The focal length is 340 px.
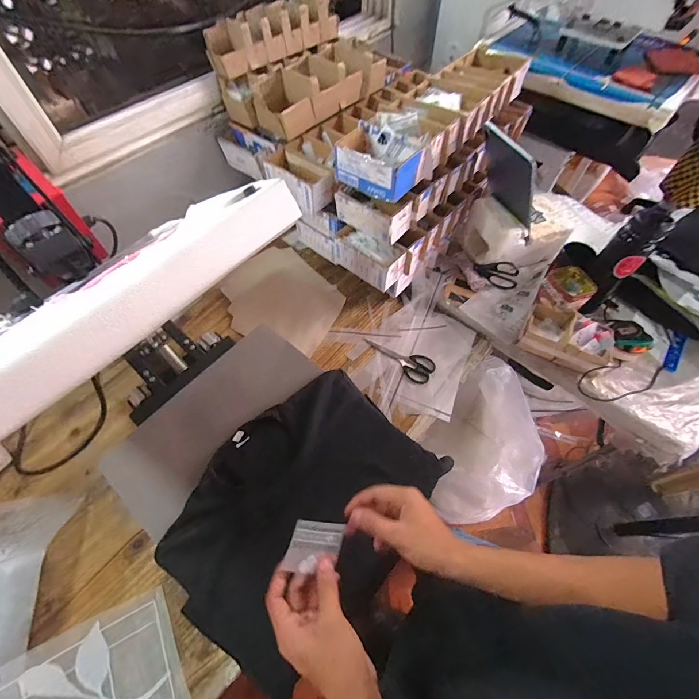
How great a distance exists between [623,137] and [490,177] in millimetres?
520

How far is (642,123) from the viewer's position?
945 mm

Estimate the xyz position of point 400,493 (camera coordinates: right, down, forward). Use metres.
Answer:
(0.062, 0.174, 0.416)

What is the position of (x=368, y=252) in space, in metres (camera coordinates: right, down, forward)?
(0.042, -0.216, 0.765)

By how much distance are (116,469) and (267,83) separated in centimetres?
89.1

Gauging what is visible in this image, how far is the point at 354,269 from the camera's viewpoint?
31.42 inches

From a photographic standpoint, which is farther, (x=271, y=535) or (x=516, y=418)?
(x=516, y=418)

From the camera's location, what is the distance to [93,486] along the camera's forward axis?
0.677 m

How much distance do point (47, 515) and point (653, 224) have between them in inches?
49.73

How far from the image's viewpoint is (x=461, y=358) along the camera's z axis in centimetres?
82.1

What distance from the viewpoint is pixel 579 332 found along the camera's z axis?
2.492 ft

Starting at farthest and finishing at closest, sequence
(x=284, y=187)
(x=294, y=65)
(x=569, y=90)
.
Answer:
1. (x=569, y=90)
2. (x=294, y=65)
3. (x=284, y=187)

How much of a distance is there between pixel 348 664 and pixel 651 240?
2.857 ft

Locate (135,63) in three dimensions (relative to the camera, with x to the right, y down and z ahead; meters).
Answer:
(-0.675, -0.904, 1.086)

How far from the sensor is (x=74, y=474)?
697 mm

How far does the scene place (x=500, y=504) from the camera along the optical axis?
0.956 meters

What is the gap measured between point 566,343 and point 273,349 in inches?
24.24

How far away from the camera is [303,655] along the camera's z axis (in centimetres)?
33.1

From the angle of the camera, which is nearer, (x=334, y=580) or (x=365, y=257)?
(x=334, y=580)

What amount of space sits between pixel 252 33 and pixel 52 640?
1233 millimetres

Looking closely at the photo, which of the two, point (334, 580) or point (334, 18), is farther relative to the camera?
point (334, 18)

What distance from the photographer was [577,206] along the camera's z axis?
3.473 ft

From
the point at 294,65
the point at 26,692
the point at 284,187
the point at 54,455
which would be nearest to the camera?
the point at 284,187
